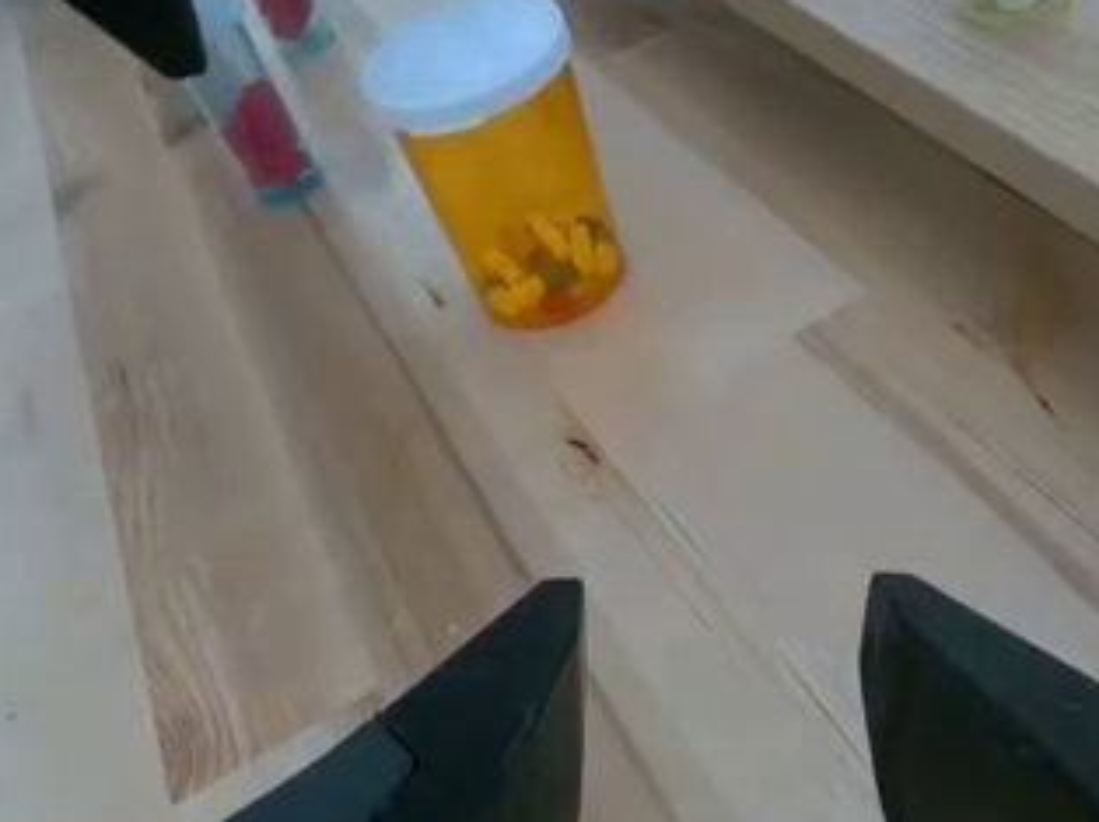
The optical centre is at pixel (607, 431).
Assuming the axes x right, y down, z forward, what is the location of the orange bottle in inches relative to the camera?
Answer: (-1.0, -2.3, 9.7)
